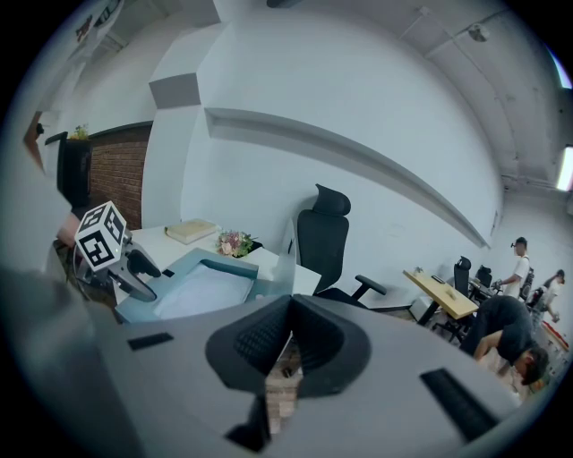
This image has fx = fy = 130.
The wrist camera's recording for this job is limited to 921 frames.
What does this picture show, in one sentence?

It shows a wide-angle gripper view of an office space with a white desk, black chairs and people in the background on the right.

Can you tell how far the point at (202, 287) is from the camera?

326 mm

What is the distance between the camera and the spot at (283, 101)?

617 mm

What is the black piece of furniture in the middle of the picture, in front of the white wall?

It is an office chair with a headrest.

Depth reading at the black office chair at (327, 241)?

847 mm

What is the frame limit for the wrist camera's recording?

The limit is 921 frames.

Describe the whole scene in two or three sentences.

A fisheye view from a gripper shows a white-walled office with a desk holding a light blue tray-like item, a tan book-like object and some flowers. A second gripper carrying a cube with black and white markers reaches in from the left. On the right there are a wooden-topped table, more chairs and several people, one of them bending down.

